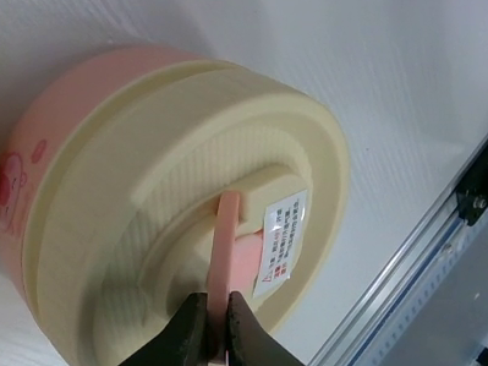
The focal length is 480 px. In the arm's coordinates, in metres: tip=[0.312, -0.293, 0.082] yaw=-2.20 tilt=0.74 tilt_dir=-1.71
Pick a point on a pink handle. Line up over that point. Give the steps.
Pink handle: at (229, 239)
Going straight down, the gripper lands at: (108, 219)
Error right in the image ~ 0.003 m
Error up in the image ~ 0.025 m, after correcting for the viewing angle (in raw pixels, the point is below the landing spot)
Image right, in the arm's axes = (cos(yaw), sin(yaw)) = (cos(-2.20), sin(-2.20)) = (-0.589, -0.808)
Image up, in the arm's axes = (-sin(yaw), cos(yaw)) = (0.808, -0.589)
Move = error right * image right + error up * image up = 0.003 * (-0.589, -0.808) + 0.025 * (0.808, -0.589) = (0.018, -0.017) m
Goal = tip + move = (0.312, -0.293) + (0.018, -0.017) = (0.330, -0.310) m
Distance to move = sqrt(0.018**2 + (-0.017)**2) = 0.025 m
Lined up already (within 0.02 m)? 0.025 >= 0.02, so no
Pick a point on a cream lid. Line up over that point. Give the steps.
Cream lid: at (180, 168)
Going straight down, the gripper lands at: (108, 219)
Error right in the image ~ -0.008 m, after correcting for the viewing angle (in raw pixels, the point is right of the landing spot)
Error up in the image ~ 0.046 m
Image right, in the arm's axes = (cos(yaw), sin(yaw)) = (cos(-2.20), sin(-2.20)) = (-0.589, -0.808)
Image up, in the arm's axes = (-sin(yaw), cos(yaw)) = (0.808, -0.589)
Move = error right * image right + error up * image up = -0.008 * (-0.589, -0.808) + 0.046 * (0.808, -0.589) = (0.042, -0.021) m
Goal = tip + move = (0.312, -0.293) + (0.042, -0.021) = (0.354, -0.314) m
Distance to move = sqrt(0.042**2 + (-0.021)**2) = 0.047 m
Lined up already (within 0.02 m)? 0.047 >= 0.02, so no
